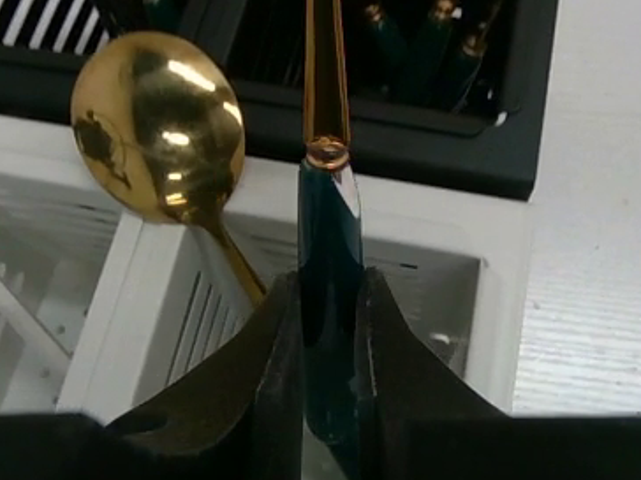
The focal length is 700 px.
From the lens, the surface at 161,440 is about 6.8 cm away.
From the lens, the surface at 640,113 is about 30.7 cm away.
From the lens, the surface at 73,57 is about 19.4 cm away.
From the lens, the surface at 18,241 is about 25.0 cm away.
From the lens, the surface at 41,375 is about 28.2 cm away.
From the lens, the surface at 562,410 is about 27.4 cm away.
